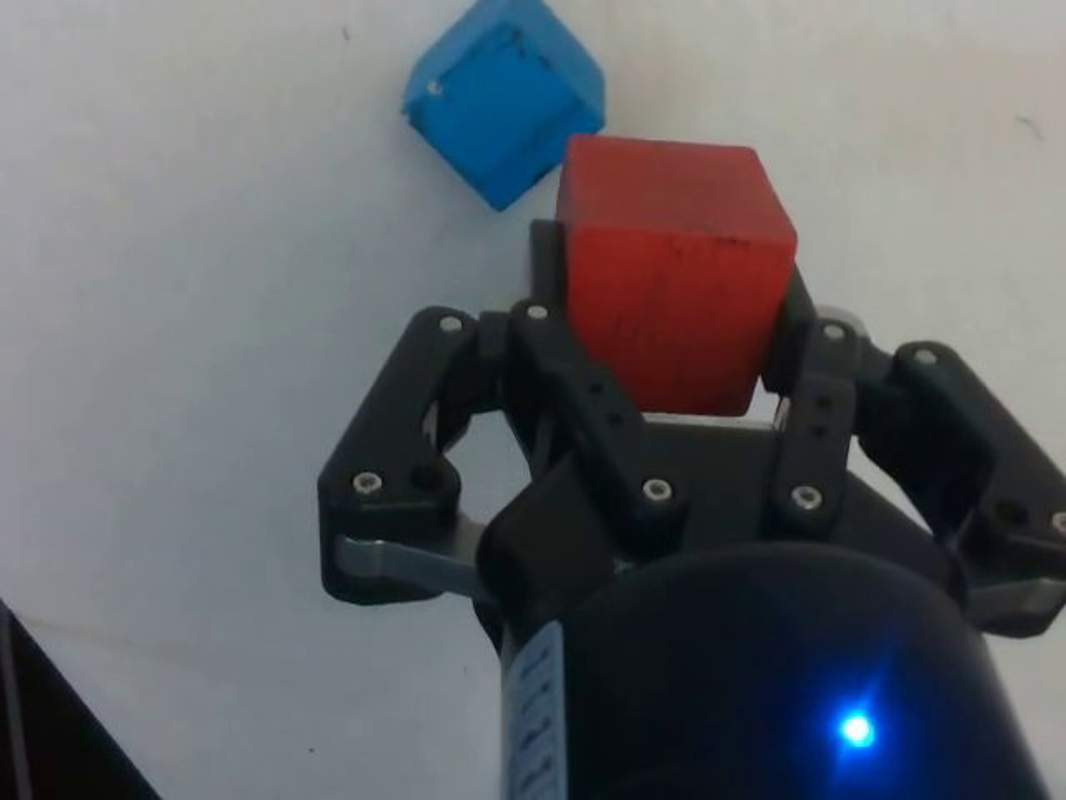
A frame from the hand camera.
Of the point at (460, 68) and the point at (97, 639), the point at (460, 68) is higher.
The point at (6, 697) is 1.7 cm above the table.
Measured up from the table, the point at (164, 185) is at 0.0 cm.
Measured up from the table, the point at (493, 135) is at 5.1 cm.
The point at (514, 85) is 5.1 cm above the table.
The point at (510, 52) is 5.0 cm above the table.
